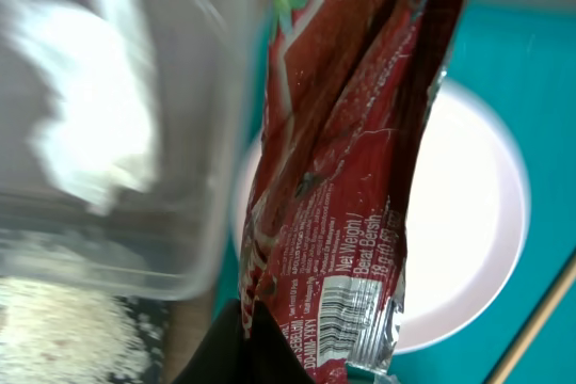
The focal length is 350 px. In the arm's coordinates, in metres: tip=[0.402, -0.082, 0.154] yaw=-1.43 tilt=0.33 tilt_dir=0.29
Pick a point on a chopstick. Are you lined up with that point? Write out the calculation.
Chopstick: pixel (561, 284)
Spot straight below the gripper: (256, 212)
Gap right in the picture ≈ 0.217 m
Gap up in the picture ≈ -0.046 m
Picture right, in the arm's axes = (cos(yaw), sin(yaw)) = (cos(-1.43), sin(-1.43)) = (0.140, -0.990)
Picture up, in the arm's axes = (-sin(yaw), cos(yaw)) = (0.990, 0.140)
Move = gap right × picture right + gap up × picture up = 0.217 × (0.140, -0.990) + (-0.046) × (0.990, 0.140) = (-0.015, -0.221) m
New position = tip + move = (0.402, -0.082) + (-0.015, -0.221) = (0.387, -0.303) m
Distance to move = √((-0.015)² + (-0.221)²) = 0.222 m
Lined up (within 0.02 m)? 0.222 ≥ 0.02, so no
